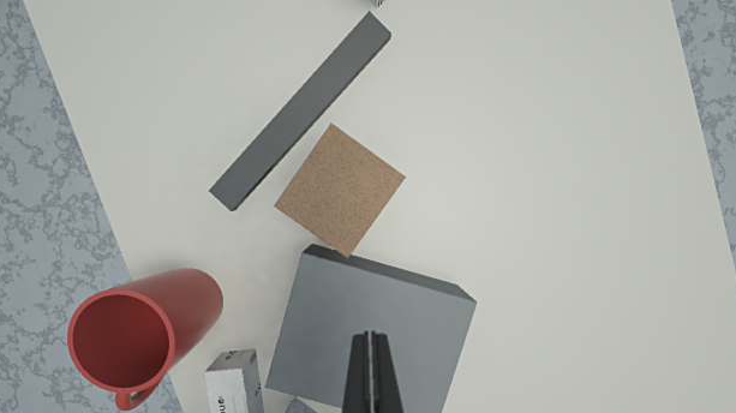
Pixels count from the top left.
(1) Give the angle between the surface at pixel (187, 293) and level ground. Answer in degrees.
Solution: 88
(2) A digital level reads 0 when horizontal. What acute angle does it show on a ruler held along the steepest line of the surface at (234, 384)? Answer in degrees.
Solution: 0
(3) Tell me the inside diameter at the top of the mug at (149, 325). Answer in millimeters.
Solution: 68
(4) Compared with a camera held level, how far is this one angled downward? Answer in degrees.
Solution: 89
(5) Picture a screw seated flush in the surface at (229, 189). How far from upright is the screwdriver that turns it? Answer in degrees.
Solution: 0
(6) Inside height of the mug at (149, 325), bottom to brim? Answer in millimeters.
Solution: 95
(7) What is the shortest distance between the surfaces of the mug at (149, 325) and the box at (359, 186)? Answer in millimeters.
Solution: 106
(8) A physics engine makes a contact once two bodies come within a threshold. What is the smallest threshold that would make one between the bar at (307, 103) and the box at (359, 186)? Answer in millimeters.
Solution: 30
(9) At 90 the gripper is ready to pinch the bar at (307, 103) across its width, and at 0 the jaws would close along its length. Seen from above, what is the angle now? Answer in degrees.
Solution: 45
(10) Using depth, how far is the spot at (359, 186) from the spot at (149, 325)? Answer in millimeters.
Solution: 241
